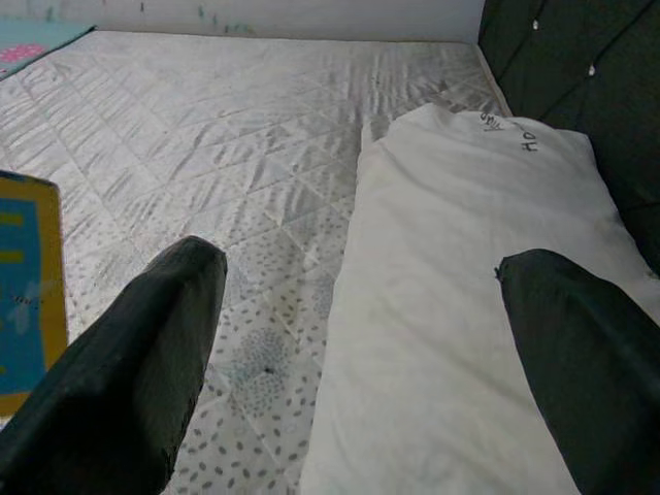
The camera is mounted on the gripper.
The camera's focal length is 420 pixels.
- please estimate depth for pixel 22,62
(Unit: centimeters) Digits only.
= 115.5
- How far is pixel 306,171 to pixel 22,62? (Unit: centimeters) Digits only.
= 96.2
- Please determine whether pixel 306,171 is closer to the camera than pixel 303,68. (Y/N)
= Y
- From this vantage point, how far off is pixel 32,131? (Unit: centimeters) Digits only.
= 87.8
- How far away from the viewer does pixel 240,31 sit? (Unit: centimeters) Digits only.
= 134.3
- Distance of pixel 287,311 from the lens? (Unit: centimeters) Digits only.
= 53.7
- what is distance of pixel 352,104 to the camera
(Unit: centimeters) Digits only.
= 96.8
